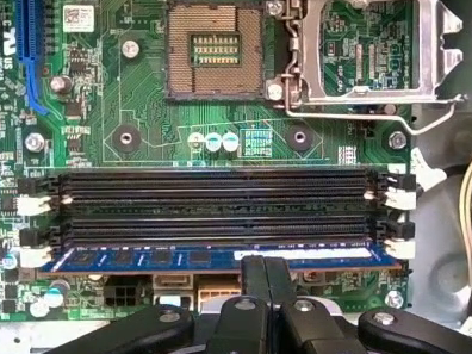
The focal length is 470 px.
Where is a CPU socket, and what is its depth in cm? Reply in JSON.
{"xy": [211, 49], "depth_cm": 20.2}
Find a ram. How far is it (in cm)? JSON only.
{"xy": [206, 256], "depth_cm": 18.5}
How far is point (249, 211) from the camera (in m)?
0.20
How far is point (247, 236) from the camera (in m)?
0.20
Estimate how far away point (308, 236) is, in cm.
20.3
